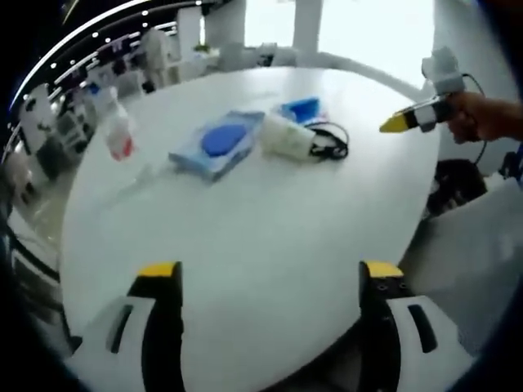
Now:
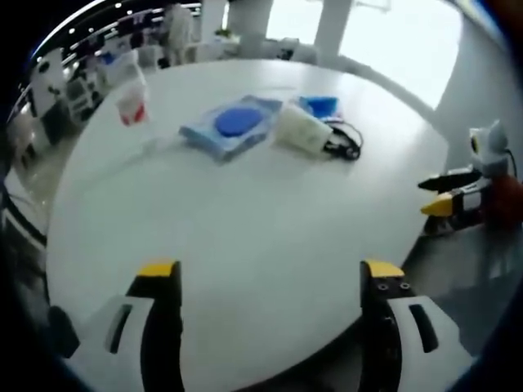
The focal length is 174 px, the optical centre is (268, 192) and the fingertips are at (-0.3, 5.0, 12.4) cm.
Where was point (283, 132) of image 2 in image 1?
[268, 143]
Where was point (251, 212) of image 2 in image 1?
[245, 226]
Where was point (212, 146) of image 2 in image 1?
[201, 169]
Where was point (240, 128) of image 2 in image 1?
[226, 146]
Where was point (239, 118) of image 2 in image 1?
[223, 136]
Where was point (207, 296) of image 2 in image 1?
[209, 307]
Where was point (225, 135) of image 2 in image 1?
[213, 156]
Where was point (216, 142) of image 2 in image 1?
[204, 164]
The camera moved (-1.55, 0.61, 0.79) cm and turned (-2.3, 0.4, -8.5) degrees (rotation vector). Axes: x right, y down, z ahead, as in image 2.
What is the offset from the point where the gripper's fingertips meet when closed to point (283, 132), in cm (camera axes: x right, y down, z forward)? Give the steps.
Same point in image 1: (268, 143)
Lens distortion: small
With the camera's turn undone = (268, 143) rotated by (2.3, -0.4, 8.5) degrees = (275, 136)
Shift in x = 275 - 283 = -8 px, too small to triangulate
Depth by eye ≈ 27.2 cm
Right of the camera ≈ 2.4 cm
Down from the camera ≈ -9.7 cm
From the fingertips = (right, down, depth) - fingertips = (2.4, -9.7, 27.2) - (-0.3, 5.0, 12.4) = (2.7, -14.7, 14.8) cm
Between the fingers? no
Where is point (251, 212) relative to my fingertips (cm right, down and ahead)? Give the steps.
Same point in image 1: (245, 226)
Lens distortion: too large to triangulate
Depth by eye ≈ 20.0 cm
Right of the camera = (x - centre x) × depth / focal length = (251 - 268) × 20.0 / 174 = -2.0 cm
Down from the camera = (y - centre y) × depth / focal length = (212 - 192) × 20.0 / 174 = 2.3 cm
From the fingertips = (right, down, depth) - fingertips = (-2.0, 2.3, 20.0) - (-0.3, 5.0, 12.4) = (-1.7, -2.7, 7.6) cm
Between the fingers? no
